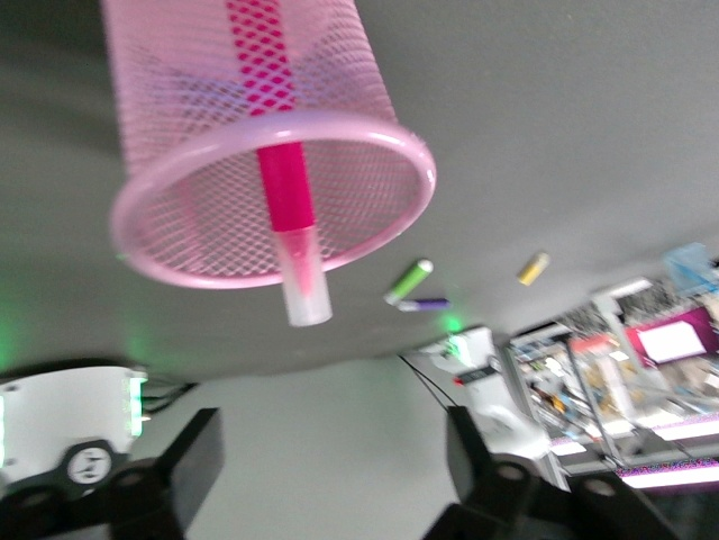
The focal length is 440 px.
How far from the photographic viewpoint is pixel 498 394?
1174 mm

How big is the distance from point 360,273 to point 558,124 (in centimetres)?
25.7

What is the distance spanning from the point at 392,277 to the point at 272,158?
0.41 m

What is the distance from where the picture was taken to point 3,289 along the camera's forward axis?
11.80 inches

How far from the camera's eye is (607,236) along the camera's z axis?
660 mm

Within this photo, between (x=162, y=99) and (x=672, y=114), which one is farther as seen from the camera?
(x=672, y=114)

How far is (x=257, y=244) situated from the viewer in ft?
0.52

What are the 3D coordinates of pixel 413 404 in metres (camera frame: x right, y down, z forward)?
(0.150, 0.381, 1.279)

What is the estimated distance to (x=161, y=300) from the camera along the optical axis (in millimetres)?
401

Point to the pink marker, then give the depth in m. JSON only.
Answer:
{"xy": [281, 191], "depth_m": 0.138}

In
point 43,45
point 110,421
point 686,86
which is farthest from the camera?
point 110,421

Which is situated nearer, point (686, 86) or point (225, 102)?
point (225, 102)

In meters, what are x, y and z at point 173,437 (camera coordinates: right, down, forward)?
(-0.356, 0.304, 0.812)

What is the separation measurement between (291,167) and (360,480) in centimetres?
104.5

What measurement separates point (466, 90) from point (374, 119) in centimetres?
16.7

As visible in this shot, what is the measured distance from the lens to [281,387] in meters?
1.01

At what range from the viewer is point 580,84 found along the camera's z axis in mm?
264

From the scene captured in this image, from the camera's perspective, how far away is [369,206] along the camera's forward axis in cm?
15.4
